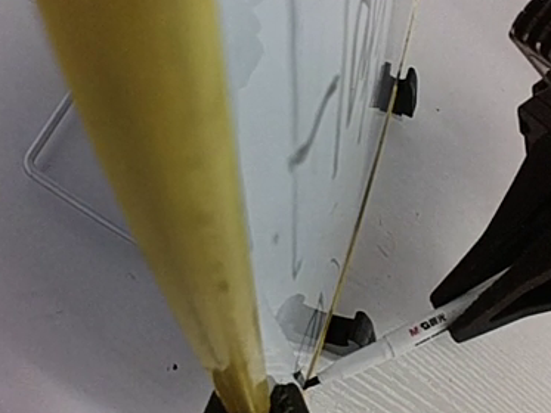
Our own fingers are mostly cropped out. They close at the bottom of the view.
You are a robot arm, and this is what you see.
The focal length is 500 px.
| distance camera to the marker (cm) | 18 |
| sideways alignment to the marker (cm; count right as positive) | 6 |
